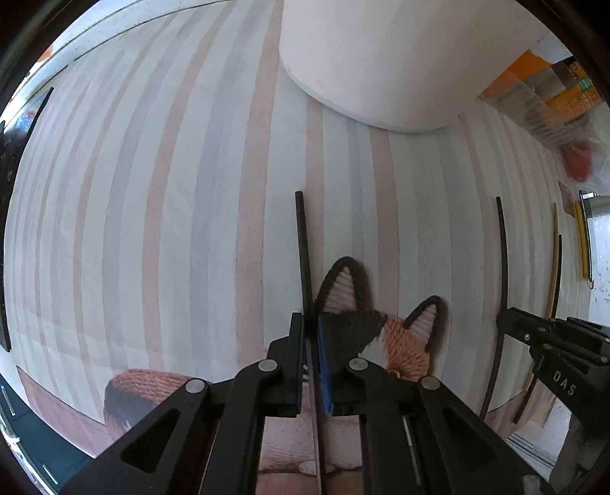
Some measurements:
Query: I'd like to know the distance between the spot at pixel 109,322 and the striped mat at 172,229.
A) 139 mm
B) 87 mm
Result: B) 87 mm
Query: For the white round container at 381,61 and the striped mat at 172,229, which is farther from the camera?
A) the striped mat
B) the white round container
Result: A) the striped mat
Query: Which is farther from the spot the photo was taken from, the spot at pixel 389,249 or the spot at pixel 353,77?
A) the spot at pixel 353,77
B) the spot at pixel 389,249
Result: B) the spot at pixel 389,249
